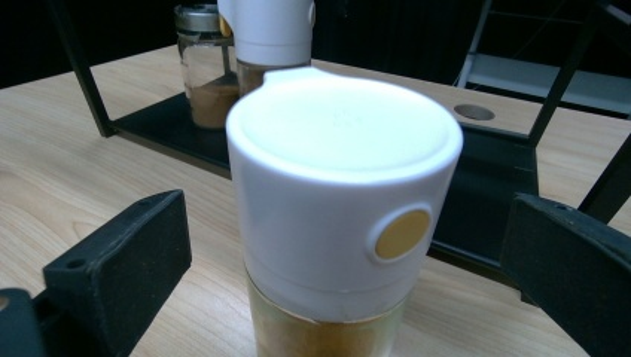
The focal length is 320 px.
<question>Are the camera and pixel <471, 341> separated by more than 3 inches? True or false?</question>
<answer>True</answer>
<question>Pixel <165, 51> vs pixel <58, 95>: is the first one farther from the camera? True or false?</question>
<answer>True</answer>
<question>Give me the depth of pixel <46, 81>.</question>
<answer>16 inches</answer>
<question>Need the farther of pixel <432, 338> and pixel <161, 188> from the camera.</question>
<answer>Pixel <161, 188></answer>
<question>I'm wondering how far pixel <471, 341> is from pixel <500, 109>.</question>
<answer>13 inches</answer>
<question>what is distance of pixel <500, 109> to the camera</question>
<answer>15 inches</answer>
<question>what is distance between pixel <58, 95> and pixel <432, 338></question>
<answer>18 inches</answer>
